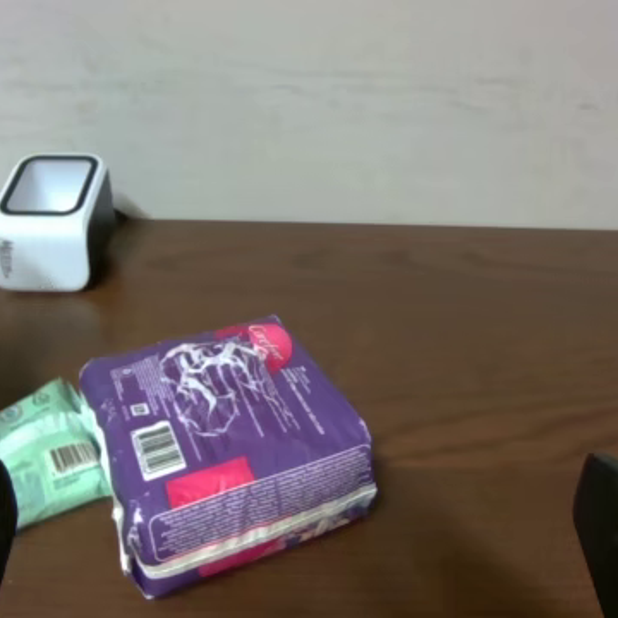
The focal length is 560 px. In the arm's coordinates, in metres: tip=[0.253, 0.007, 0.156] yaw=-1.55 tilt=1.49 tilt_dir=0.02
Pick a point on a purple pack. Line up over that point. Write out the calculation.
Purple pack: at (241, 440)
Where the gripper would land: below the picture
Error right in the picture ~ -0.022 m
Error up in the picture ~ 0.118 m
Picture right, in the arm's axes = (cos(yaw), sin(yaw)) = (cos(-1.55), sin(-1.55)) = (0.021, -1.000)
Picture up, in the arm's axes = (-sin(yaw), cos(yaw)) = (1.000, 0.021)
Move = error right * picture right + error up * picture up = -0.022 * (0.021, -1.000) + 0.118 * (1.000, 0.021) = (0.118, 0.024) m
Target = tip + move = (0.253, 0.007) + (0.118, 0.024) = (0.371, 0.031) m
Distance to move = sqrt(0.118**2 + 0.024**2) = 0.120 m
Already lined up (within 0.02 m)? 0.120 >= 0.02, so no
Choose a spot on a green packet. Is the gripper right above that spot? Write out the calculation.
Green packet: at (42, 435)
Where the gripper would land: below the picture
Error right in the picture ~ -0.128 m
Error up in the picture ~ 0.149 m
Picture right, in the arm's axes = (cos(yaw), sin(yaw)) = (cos(-1.55), sin(-1.55)) = (0.021, -1.000)
Picture up, in the arm's axes = (-sin(yaw), cos(yaw)) = (1.000, 0.021)
Move = error right * picture right + error up * picture up = -0.128 * (0.021, -1.000) + 0.149 * (1.000, 0.021) = (0.146, 0.131) m
Target = tip + move = (0.253, 0.007) + (0.146, 0.131) = (0.399, 0.138) m
Distance to move = sqrt(0.146**2 + 0.131**2) = 0.196 m
Lined up (within 0.02 m)? 0.196 >= 0.02, so no
